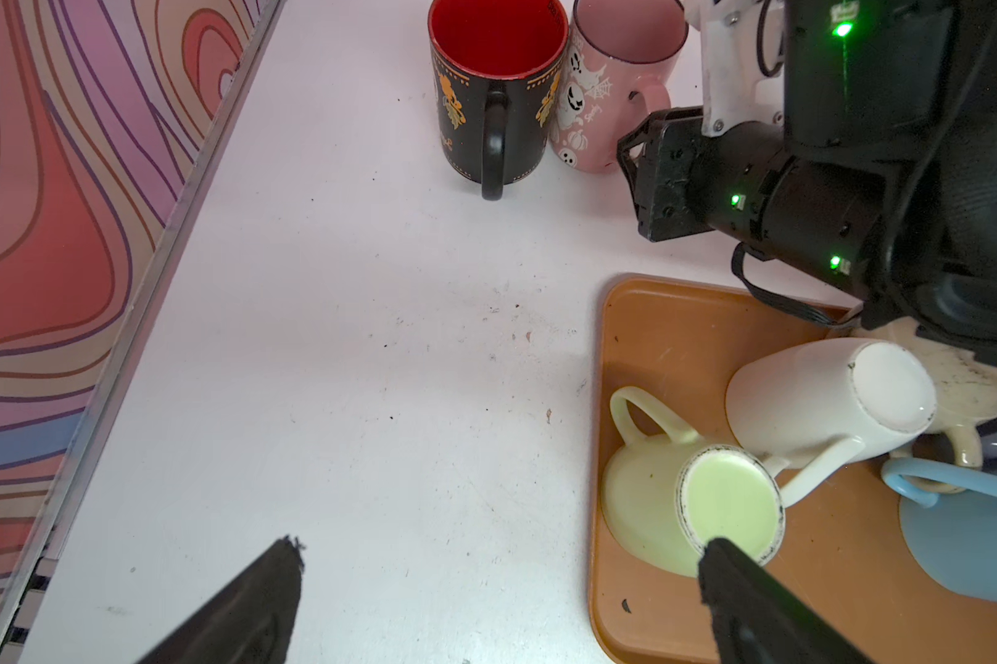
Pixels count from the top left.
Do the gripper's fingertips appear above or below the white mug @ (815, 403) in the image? below
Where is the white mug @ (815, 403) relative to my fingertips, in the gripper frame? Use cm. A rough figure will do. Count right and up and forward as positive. [20, -7, 15]
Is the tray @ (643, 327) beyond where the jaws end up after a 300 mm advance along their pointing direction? no
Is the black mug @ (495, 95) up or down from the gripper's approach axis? up
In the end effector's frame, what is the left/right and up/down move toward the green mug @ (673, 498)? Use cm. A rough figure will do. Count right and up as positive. [9, -8]
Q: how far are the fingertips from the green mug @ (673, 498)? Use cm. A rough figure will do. 16
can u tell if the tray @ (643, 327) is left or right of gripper right
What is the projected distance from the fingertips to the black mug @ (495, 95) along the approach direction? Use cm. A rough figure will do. 27
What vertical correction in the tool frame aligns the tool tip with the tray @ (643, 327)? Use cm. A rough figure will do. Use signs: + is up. -7
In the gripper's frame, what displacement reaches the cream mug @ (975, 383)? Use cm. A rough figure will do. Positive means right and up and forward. [30, -6, 16]
